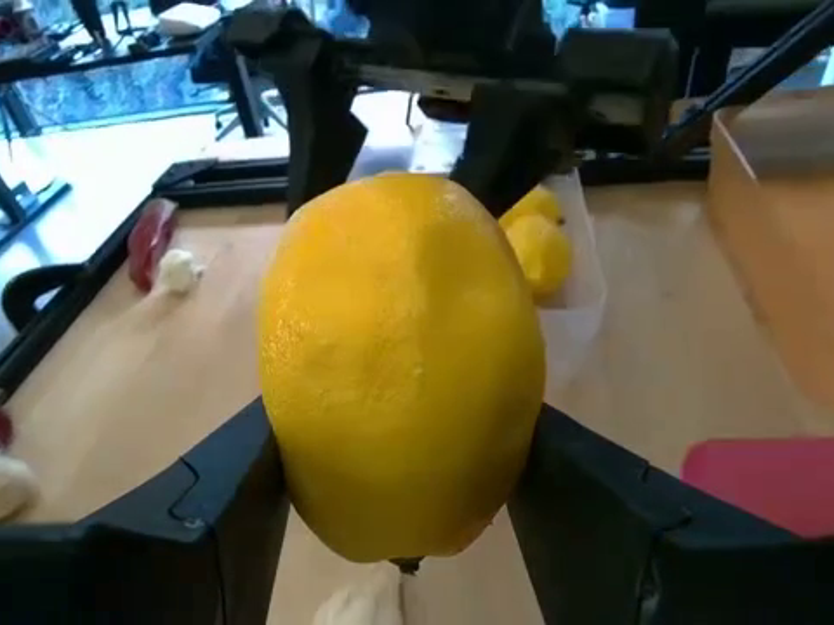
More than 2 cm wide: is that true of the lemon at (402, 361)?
yes

